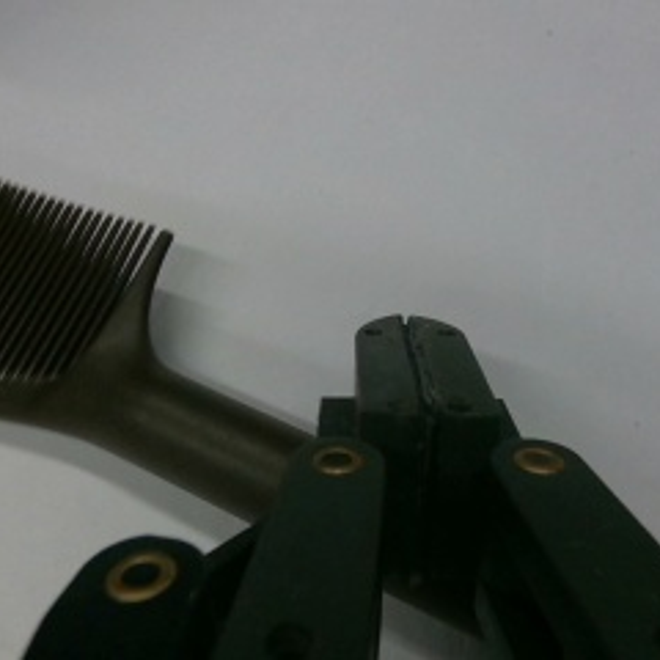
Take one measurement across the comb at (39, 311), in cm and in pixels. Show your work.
Real span ≈ 4.7 cm
Edge pixels: (0, 417), (78, 208)
Apparent span = √((78 - 0)² + (417 - 208)²) = 223 px
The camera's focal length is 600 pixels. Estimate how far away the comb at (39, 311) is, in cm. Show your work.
Depth = focal length × real span / apparent span = 600 × 4.7 / 223 = 12.6 cm
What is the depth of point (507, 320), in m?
0.132
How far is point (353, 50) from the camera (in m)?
0.172
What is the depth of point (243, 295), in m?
0.137
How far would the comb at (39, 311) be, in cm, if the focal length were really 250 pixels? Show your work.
Depth = focal length × real span / apparent span = 250 × 4.7 / 223 = 5.3 cm
